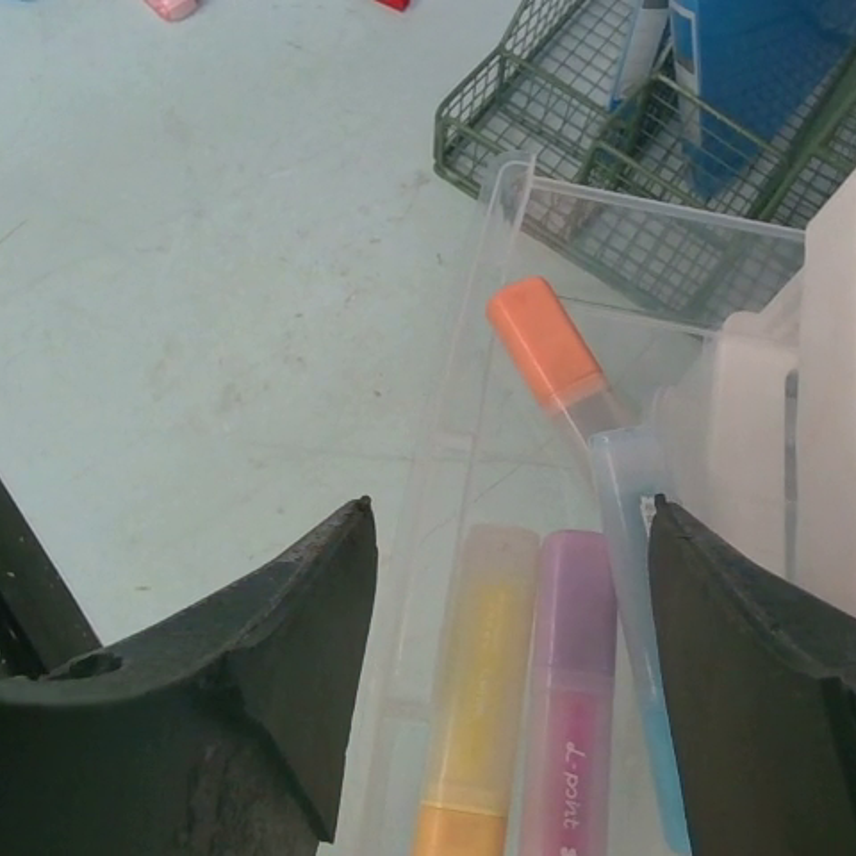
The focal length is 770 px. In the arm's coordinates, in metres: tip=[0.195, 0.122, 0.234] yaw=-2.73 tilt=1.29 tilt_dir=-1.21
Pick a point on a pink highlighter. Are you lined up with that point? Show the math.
Pink highlighter: pixel (573, 607)
Spot straight below the gripper: (470, 589)
Gap right in the image ≈ 0.029 m
Gap up in the image ≈ -0.005 m
Image right, in the arm's axes = (cos(yaw), sin(yaw)) = (cos(-2.73), sin(-2.73)) = (-0.916, -0.400)
Image up, in the arm's axes = (-sin(yaw), cos(yaw)) = (0.400, -0.916)
Move = gap right · image right + gap up · image up = 0.029 · (-0.916, -0.400) + (-0.005) · (0.400, -0.916) = (-0.029, -0.007) m
Target = tip + move = (0.195, 0.122) + (-0.029, -0.007) = (0.166, 0.115) m
Length of the move = √((-0.029)² + (-0.007)²) = 0.030 m
Lined up (within 0.02 m)? 0.030 ≥ 0.02, so no
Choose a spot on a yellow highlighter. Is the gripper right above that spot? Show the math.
Yellow highlighter: pixel (489, 619)
Spot straight below the gripper: (470, 589)
Gap right in the image ≈ 0.006 m
Gap up in the image ≈ -0.008 m
Image right, in the arm's axes = (cos(yaw), sin(yaw)) = (cos(-2.73), sin(-2.73)) = (-0.916, -0.400)
Image up, in the arm's axes = (-sin(yaw), cos(yaw)) = (0.400, -0.916)
Move = gap right · image right + gap up · image up = 0.006 · (-0.916, -0.400) + (-0.008) · (0.400, -0.916) = (-0.009, 0.005) m
Target = tip + move = (0.195, 0.122) + (-0.009, 0.005) = (0.186, 0.127) m
Length of the move = √((-0.009)² + 0.005²) = 0.010 m
Lined up (within 0.02 m)? 0.010 < 0.02, so yes
